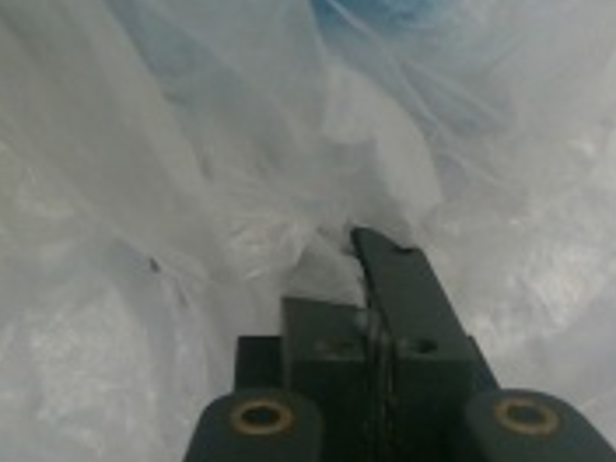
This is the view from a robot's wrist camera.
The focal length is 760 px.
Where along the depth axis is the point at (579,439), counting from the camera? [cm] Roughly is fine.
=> 7
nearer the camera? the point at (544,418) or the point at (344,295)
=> point at (544,418)
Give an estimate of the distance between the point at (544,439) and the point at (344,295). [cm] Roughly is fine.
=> 3
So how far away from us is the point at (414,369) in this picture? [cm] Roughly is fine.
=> 8
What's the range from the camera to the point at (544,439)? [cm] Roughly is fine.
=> 7
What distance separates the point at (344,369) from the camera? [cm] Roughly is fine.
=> 8
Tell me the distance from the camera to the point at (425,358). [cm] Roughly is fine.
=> 8
